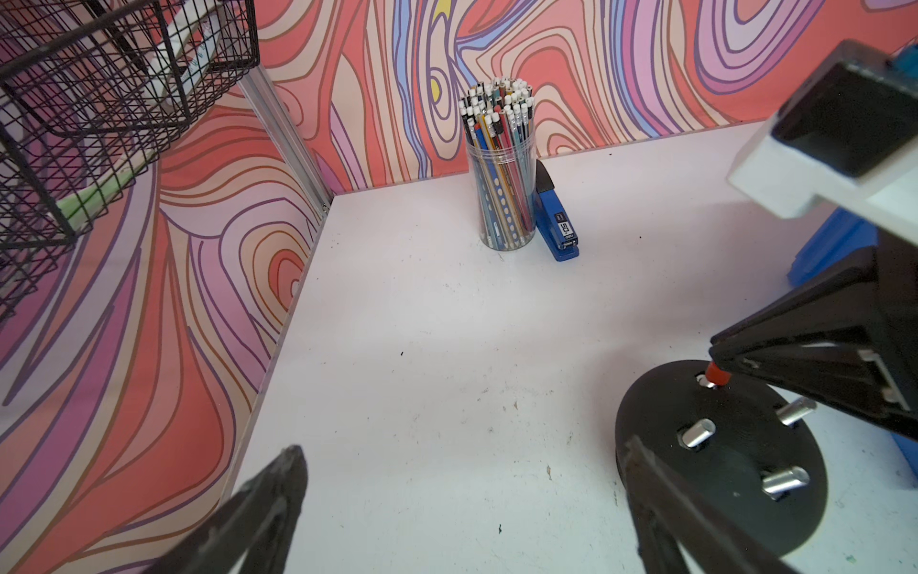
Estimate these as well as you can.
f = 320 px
Question: What gripper opening do I need for the pencil cup? (Unit: cm) Tell me briefly.
Answer: About 7.9 centimetres across.

Question: Which one is deeper in the image, the protruding screws or the blue stapler? Answer in a sentence.
Answer: The blue stapler is further.

Question: How far back from the lens is the pencil cup? (Unit: cm) Answer in a sentence.
Answer: I'd estimate 36.8 centimetres.

